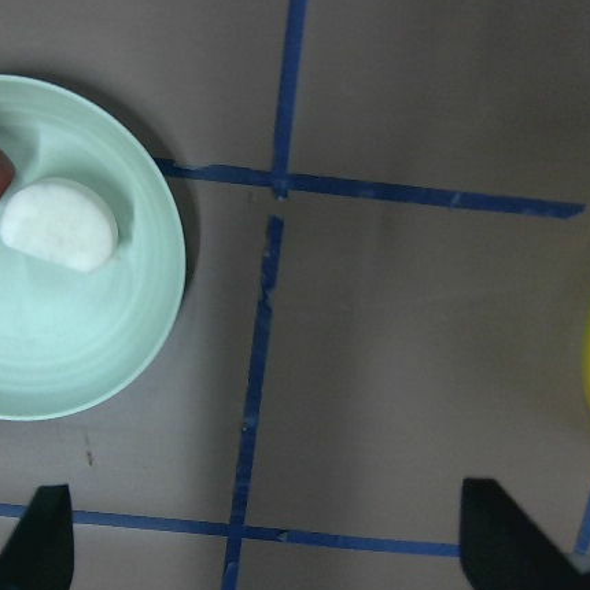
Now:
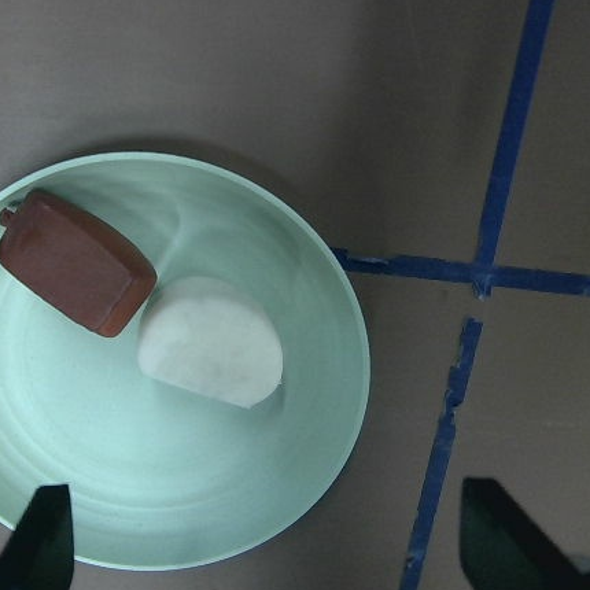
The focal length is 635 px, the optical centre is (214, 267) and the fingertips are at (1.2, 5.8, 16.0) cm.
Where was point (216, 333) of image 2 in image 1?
[57, 211]
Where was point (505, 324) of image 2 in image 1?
[301, 221]
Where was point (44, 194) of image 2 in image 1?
out of view
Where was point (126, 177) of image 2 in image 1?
out of view
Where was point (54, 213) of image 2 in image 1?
out of view
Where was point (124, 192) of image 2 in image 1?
out of view
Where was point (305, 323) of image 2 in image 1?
[140, 216]
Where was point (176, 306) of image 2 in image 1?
[26, 190]
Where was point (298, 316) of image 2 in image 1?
[135, 211]
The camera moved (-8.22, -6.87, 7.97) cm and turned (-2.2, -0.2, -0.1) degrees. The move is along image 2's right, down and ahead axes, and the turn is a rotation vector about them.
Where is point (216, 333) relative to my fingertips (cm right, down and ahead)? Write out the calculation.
Match in image 1: (57, 211)
Lens distortion: small
Without the rotation = (57, 211) rotated by (2.2, 0.2, 0.1) degrees = (59, 186)
Parallax in x = 59 - 216 = -157 px
Pixels from centre = 59 - 214 = -155 px
Depth = (focal length · move right - pixels from centre · move ahead) / parallax = (635 · (-8.22) - (-155) · 7.97) / (-157) = (-5219.7 - (-1235.35)) / (-157) = -3984.35 / (-157) = 25.4 cm
Right of the camera = (x - centre x) · depth / focal length = (216 - 214) · 25.4 / 635 = 0.1 cm
Down from the camera = (y - centre y) · depth / focal length = (333 - 267) · 25.4 / 635 = 2.6 cm
Offset = (right, down, depth) - fingertips = (0.1, 2.6, 25.4) - (1.2, 5.8, 16.0) = (-1.1, -3.2, 9.4) cm
Between the fingers? no
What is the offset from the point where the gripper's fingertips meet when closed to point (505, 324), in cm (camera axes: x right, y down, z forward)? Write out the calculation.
Match in image 1: (301, 221)
Lens distortion: small
Without the rotation = (301, 221) rotated by (2.2, 0.2, 0.1) degrees = (304, 197)
Parallax in x = 304 - 505 = -201 px
Pixels from centre = 304 - 214 = 90 px
Depth = (focal length · move right - pixels from centre · move ahead) / parallax = (635 · (-8.22) - 90 · 7.97) / (-201) = (-5219.7 - 717.3) / (-201) = -5937 / (-201) = 29.5 cm
Right of the camera = (x - centre x) · depth / focal length = (505 - 214) · 29.5 / 635 = 13.5 cm
Down from the camera = (y - centre y) · depth / focal length = (324 - 267) · 29.5 / 635 = 2.6 cm
Offset = (right, down, depth) - fingertips = (13.5, 2.6, 29.5) - (1.2, 5.8, 16.0) = (12.3, -3.2, 13.5) cm
Between the fingers? no
